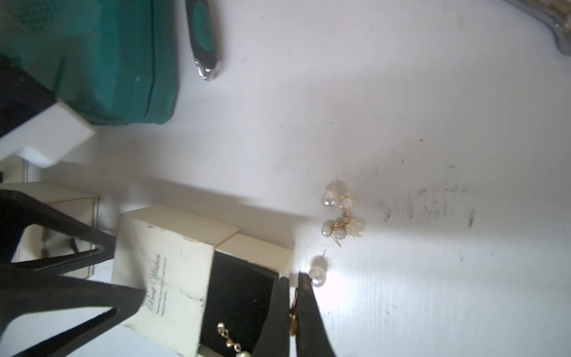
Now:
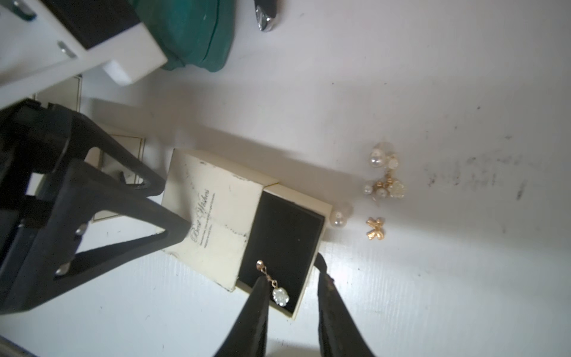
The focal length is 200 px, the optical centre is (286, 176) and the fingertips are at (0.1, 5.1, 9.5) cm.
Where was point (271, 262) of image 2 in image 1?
[233, 324]
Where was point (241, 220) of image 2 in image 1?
[196, 283]
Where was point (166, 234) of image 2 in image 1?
[114, 312]
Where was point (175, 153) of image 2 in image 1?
[122, 218]
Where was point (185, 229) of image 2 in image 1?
[139, 300]
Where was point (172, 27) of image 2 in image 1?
[100, 95]
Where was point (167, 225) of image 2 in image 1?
[113, 303]
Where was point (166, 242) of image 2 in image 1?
[117, 319]
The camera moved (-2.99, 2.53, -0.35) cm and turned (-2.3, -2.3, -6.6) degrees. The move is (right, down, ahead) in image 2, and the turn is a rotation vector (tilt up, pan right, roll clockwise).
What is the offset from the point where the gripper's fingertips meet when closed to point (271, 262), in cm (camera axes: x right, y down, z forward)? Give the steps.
Same point in image 1: (233, 324)
Lens distortion: small
Corrected for the turn = (233, 324) rotated by (2.3, 2.3, 6.6) degrees = (227, 304)
Parallax in x = 227 - 271 = -44 px
Pixels from centre = 227 - 286 = -59 px
Depth = (focal length * move right - pixels from centre * move ahead) / parallax = (200 * (-2.99) - (-59) * (-0.35)) / (-44) = (-598 - 20.65) / (-44) = -618.65 / (-44) = 14.1 cm
Right of the camera ~ -1.0 cm
Down from the camera ~ 5.6 cm
From the fingertips = (right, down, depth) - fingertips = (-1.0, 5.6, 14.1) - (0.1, 5.1, 9.5) = (-1.1, 0.5, 4.6) cm
If I closed now, would that point be between the fingertips? no
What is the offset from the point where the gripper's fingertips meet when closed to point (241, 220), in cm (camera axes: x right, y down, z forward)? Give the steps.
Same point in image 1: (196, 283)
Lens distortion: small
Corrected for the turn = (196, 283) rotated by (2.3, 2.3, 6.6) degrees = (196, 261)
Parallax in x = 196 - 241 = -45 px
Pixels from centre = 196 - 286 = -90 px
Depth = (focal length * move right - pixels from centre * move ahead) / parallax = (200 * (-2.99) - (-90) * (-0.35)) / (-45) = (-598 - 31.5) / (-45) = -629.5 / (-45) = 14.0 cm
Right of the camera ~ -3.1 cm
Down from the camera ~ 2.8 cm
From the fingertips = (right, down, depth) - fingertips = (-3.1, 2.8, 14.0) - (0.1, 5.1, 9.5) = (-3.2, -2.3, 4.5) cm
If I closed now, would that point be between the fingertips? no
